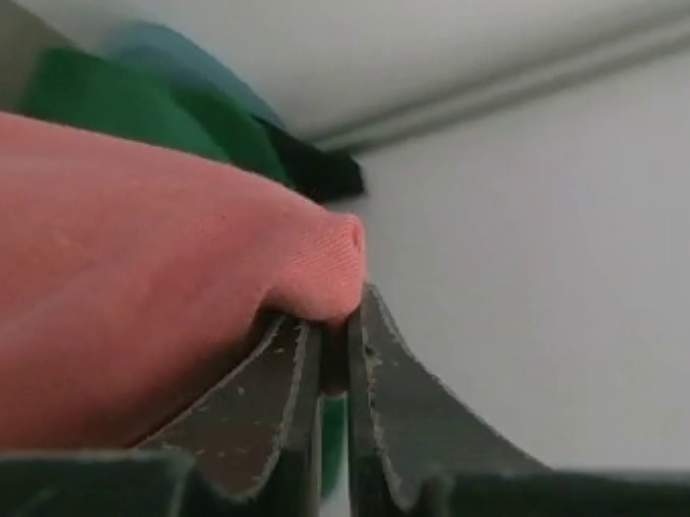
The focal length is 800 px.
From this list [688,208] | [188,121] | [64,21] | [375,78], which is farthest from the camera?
[375,78]

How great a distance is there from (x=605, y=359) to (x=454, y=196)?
0.582ft

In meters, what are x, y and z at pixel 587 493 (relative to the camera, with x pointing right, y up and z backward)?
(0.010, -0.010, -0.034)

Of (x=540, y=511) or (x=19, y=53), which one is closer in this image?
(x=540, y=511)

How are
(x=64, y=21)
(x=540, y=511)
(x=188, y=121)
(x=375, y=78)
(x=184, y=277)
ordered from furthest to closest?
(x=375, y=78) → (x=64, y=21) → (x=188, y=121) → (x=184, y=277) → (x=540, y=511)

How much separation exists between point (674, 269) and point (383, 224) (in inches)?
9.17

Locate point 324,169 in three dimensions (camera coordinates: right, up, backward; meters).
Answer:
(-0.016, 0.073, -0.647)

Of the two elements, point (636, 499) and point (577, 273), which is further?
point (577, 273)

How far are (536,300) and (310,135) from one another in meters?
0.255

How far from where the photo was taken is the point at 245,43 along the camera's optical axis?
1.977ft

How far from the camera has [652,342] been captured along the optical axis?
0.505 m

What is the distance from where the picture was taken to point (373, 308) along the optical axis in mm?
127

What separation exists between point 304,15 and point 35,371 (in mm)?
487

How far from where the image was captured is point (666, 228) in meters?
0.526

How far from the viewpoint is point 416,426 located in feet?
0.271

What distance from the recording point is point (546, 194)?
1.914ft

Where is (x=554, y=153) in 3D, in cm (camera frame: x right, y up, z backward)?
(15.8, 7.9, -59.2)

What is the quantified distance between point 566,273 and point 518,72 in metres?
0.169

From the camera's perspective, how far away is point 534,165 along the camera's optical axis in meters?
0.599

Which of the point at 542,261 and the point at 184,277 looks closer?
the point at 184,277

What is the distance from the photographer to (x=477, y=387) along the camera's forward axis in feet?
1.832

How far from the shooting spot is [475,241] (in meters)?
0.603

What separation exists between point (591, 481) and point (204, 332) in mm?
100
